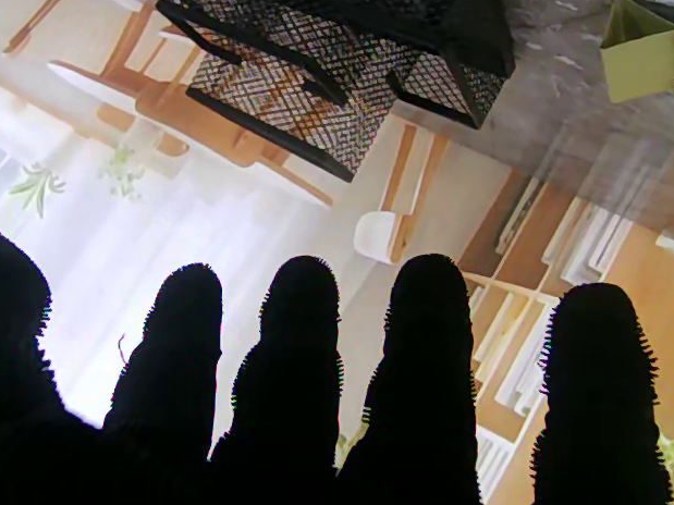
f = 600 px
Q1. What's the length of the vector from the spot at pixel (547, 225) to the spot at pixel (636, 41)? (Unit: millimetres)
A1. Around 344 mm.

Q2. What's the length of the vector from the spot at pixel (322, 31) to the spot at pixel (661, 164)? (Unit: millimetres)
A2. Around 226 mm.

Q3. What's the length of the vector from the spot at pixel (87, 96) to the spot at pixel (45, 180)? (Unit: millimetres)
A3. Around 113 mm.

